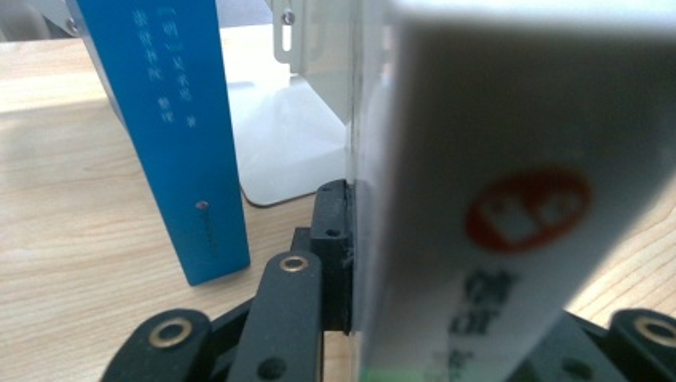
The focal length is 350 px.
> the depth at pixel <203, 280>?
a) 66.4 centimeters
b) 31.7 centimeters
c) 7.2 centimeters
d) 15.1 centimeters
d) 15.1 centimeters
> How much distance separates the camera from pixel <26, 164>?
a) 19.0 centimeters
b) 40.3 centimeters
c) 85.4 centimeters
a) 19.0 centimeters
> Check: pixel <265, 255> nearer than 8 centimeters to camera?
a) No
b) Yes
a) No
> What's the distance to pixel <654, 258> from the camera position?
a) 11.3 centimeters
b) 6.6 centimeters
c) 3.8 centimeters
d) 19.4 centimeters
d) 19.4 centimeters
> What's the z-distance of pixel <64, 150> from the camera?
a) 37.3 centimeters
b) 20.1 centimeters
b) 20.1 centimeters
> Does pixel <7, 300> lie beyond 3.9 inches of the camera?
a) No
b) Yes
b) Yes
